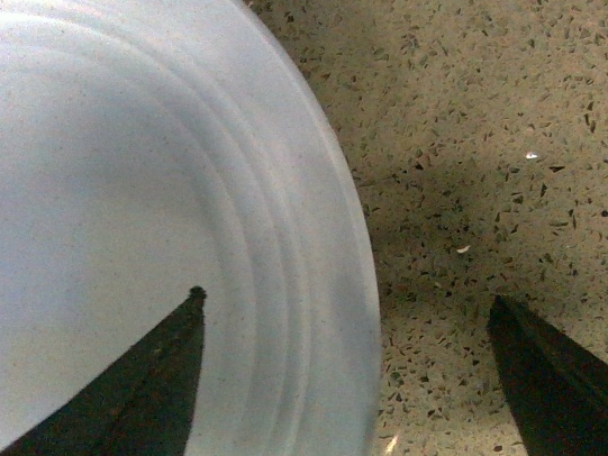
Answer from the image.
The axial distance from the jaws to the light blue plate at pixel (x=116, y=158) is 3 centimeters.
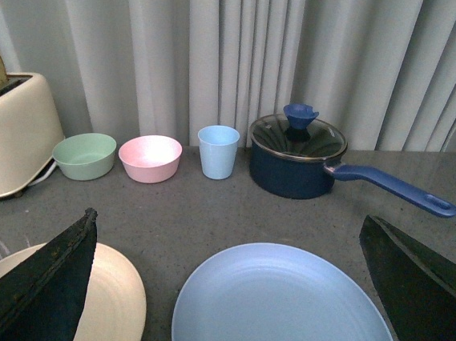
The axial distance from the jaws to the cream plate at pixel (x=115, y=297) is 16 centimeters.
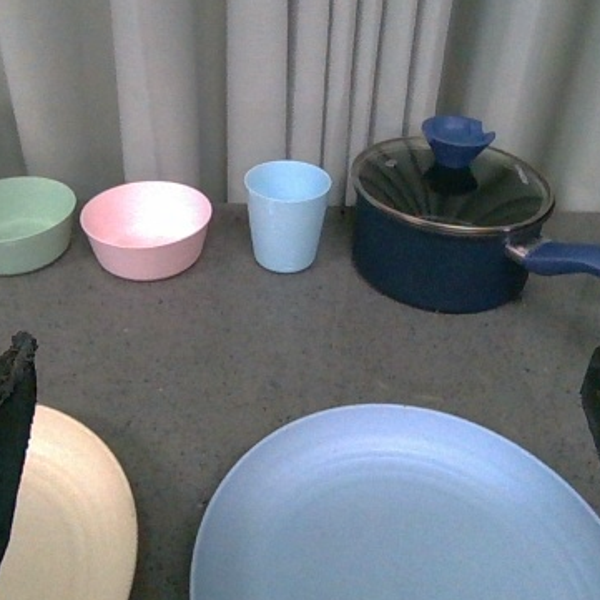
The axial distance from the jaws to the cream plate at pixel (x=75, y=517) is 16 centimeters.
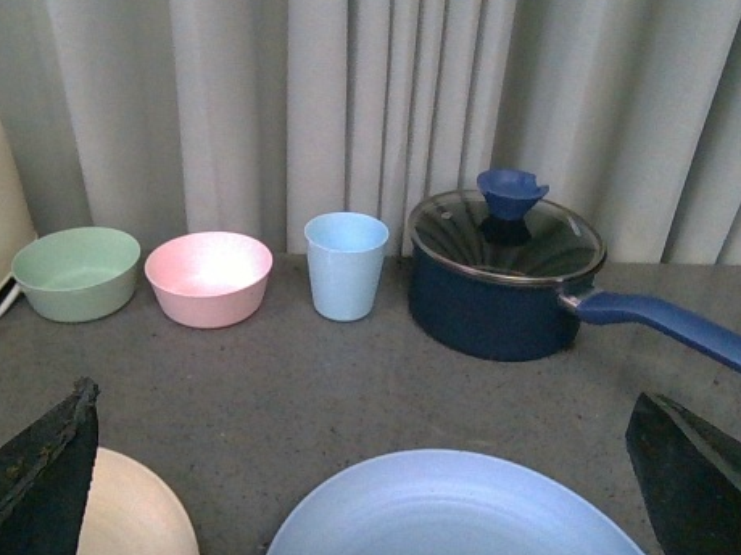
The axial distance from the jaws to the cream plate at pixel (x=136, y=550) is 16 centimeters.
